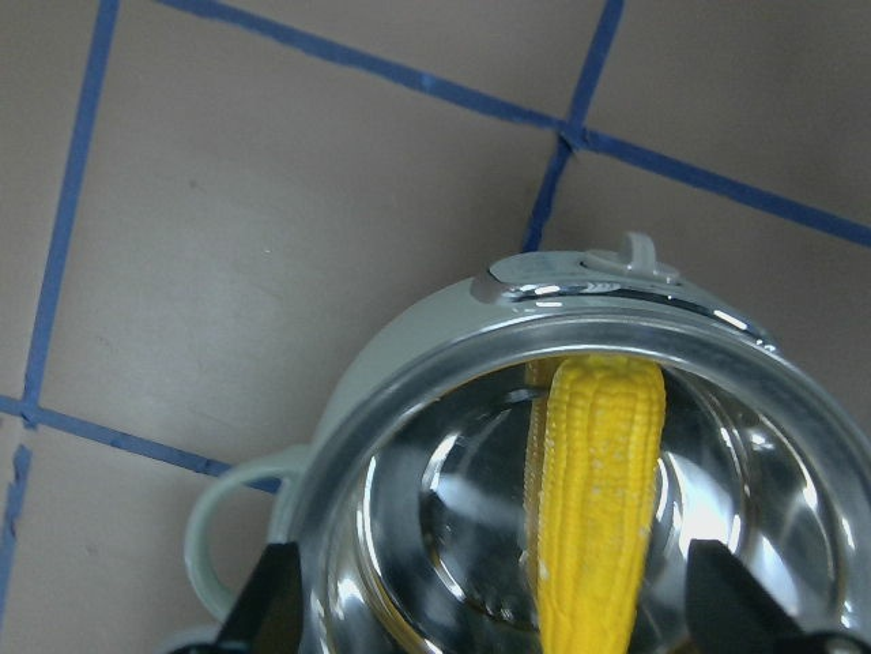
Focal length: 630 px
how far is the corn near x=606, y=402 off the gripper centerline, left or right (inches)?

right 2.1 inches

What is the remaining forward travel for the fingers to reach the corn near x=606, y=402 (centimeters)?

about 9.4 centimeters

